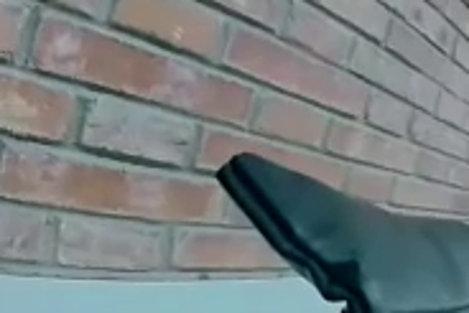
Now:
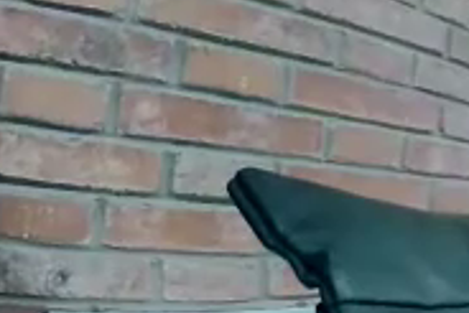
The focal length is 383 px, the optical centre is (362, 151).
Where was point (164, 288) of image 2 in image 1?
[58, 250]
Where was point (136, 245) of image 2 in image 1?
[32, 199]
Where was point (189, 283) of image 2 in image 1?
[87, 247]
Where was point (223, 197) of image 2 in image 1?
[135, 155]
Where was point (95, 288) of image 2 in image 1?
out of view
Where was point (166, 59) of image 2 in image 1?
out of view
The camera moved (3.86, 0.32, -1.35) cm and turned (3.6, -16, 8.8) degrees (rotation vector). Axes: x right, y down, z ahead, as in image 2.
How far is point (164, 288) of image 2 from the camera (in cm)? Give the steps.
Same point in image 1: (58, 250)
Lens distortion: too large to triangulate
Depth by eye ~ 38.0 cm
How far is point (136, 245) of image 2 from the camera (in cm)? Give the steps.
Same point in image 1: (32, 199)
Lens distortion: too large to triangulate
Depth by eye ~ 36.3 cm
